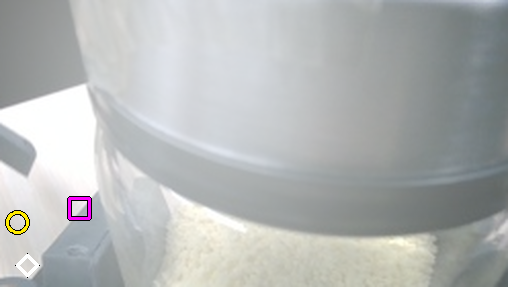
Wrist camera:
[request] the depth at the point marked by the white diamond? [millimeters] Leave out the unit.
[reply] 283
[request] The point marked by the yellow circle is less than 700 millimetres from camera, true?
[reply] Yes.
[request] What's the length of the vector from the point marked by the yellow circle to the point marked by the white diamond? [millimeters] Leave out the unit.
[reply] 47
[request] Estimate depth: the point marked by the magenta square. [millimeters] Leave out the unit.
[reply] 329
